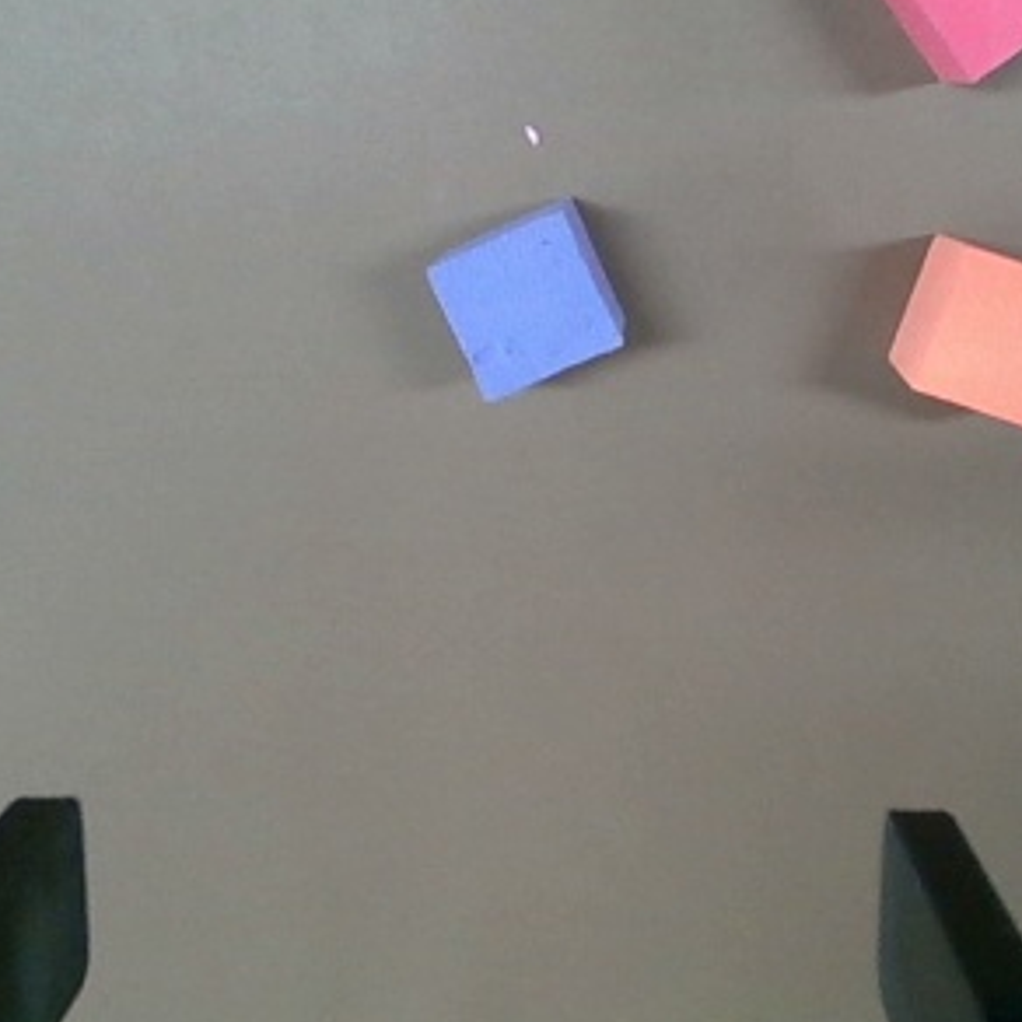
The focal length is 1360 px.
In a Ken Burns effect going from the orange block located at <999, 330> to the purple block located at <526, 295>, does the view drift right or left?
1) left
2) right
1
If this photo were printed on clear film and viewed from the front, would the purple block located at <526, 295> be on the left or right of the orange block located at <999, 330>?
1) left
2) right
1
